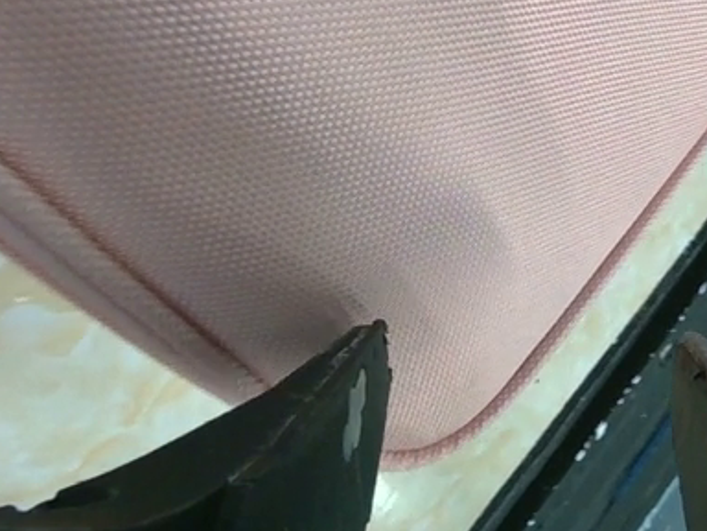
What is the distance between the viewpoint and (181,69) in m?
0.119

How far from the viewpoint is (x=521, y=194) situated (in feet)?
0.558

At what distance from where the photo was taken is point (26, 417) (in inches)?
9.29

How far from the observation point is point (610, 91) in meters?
0.175

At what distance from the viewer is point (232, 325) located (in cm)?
14.5

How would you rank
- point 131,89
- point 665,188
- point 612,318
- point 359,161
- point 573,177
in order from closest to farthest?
point 131,89, point 359,161, point 573,177, point 665,188, point 612,318

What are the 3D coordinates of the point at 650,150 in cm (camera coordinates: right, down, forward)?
(7.6, -3.0, 19.5)

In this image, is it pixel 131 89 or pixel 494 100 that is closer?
pixel 131 89

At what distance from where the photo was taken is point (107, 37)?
0.114 meters

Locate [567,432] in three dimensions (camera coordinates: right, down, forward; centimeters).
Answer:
(11.5, 9.0, 41.6)

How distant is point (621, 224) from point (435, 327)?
6.4 centimetres

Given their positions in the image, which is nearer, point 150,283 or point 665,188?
point 150,283

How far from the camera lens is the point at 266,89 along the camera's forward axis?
0.412 ft

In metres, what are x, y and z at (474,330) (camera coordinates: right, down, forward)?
(0.028, 0.015, 0.180)

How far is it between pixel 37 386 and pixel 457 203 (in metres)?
0.135

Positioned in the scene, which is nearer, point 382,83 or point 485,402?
point 382,83

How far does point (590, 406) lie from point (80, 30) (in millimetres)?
364

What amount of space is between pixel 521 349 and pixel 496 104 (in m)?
0.068

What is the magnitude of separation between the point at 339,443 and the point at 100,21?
0.214 ft

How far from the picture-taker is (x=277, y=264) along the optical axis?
0.142 metres

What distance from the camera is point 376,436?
142 millimetres

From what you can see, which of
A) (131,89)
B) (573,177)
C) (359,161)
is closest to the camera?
(131,89)

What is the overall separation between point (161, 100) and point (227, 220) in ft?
0.073
